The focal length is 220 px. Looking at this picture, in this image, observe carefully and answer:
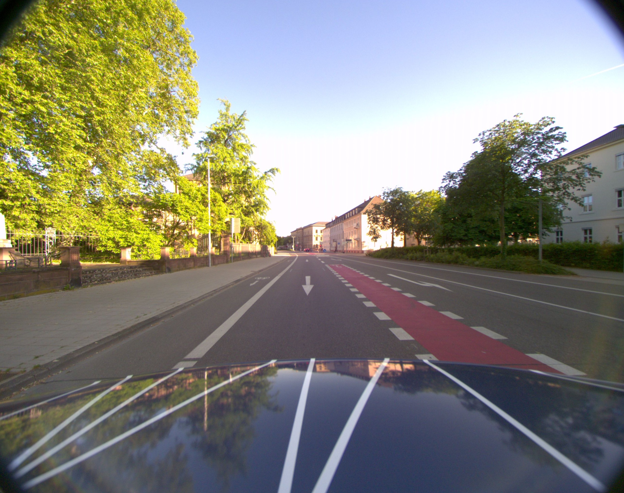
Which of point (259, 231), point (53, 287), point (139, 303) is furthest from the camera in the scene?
point (259, 231)

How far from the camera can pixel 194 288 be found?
29.0 feet

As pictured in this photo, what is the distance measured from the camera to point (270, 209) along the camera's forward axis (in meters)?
39.3

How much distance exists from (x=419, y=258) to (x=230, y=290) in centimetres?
2201

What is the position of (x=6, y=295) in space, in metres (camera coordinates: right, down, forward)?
(-8.33, 1.26, 5.94)

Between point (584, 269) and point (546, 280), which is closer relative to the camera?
point (546, 280)

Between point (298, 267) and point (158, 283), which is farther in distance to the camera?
point (298, 267)

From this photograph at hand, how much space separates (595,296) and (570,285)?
291 cm

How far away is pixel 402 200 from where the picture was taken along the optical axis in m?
29.9

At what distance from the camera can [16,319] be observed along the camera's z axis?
4887mm

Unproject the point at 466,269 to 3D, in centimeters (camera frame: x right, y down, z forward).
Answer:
(1153, 154, 1648)

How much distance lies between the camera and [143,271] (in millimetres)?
11697

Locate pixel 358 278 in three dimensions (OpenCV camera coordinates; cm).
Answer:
(236, 154, 1137)

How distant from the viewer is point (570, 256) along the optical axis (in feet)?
50.4

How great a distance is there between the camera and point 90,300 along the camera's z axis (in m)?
6.62

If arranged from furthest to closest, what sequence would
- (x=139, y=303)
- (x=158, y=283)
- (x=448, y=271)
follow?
(x=448, y=271) → (x=158, y=283) → (x=139, y=303)

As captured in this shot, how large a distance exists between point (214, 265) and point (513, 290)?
18.7 metres

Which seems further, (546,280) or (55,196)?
(55,196)

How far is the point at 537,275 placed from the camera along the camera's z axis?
41.3 feet

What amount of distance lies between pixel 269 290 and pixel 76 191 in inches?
1126

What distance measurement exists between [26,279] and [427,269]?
19.4 meters

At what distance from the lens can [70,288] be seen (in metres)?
7.47

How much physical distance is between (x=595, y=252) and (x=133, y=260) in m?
29.4
